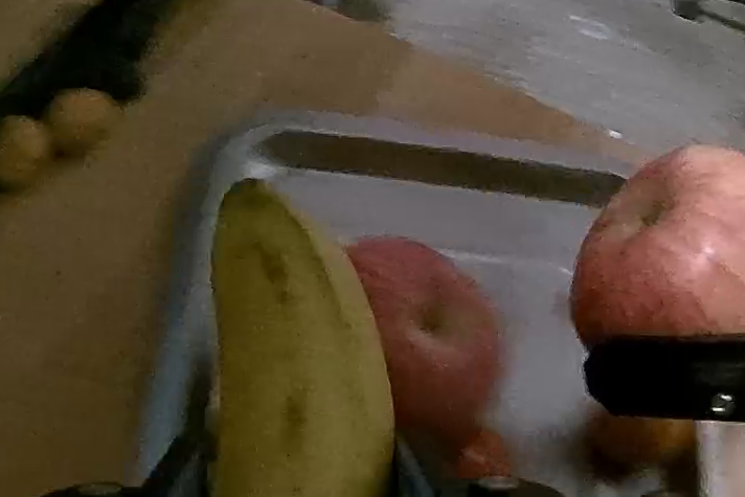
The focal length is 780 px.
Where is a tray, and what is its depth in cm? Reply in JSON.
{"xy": [509, 208], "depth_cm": 31.2}
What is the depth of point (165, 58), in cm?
34.9
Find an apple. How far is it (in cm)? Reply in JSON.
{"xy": [438, 326], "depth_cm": 22.9}
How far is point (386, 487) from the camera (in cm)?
14.2
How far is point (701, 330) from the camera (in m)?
0.151
